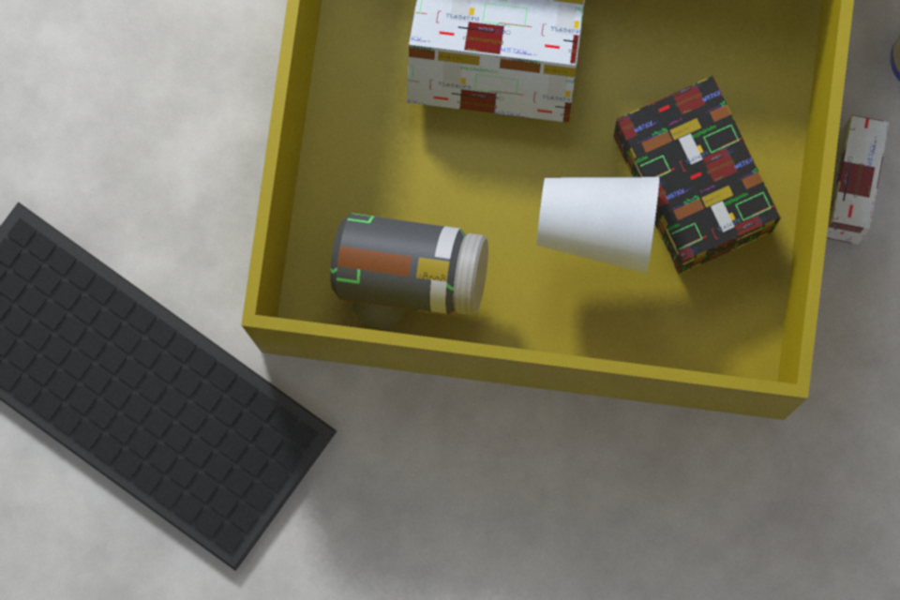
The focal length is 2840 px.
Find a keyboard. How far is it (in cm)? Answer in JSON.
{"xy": [145, 394], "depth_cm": 214.7}
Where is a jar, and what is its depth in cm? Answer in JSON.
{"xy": [409, 265], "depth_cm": 206.9}
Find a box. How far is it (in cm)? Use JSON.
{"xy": [697, 174], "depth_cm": 210.6}
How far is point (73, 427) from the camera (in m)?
2.145
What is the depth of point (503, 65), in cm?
210.1
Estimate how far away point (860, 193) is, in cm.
210.0
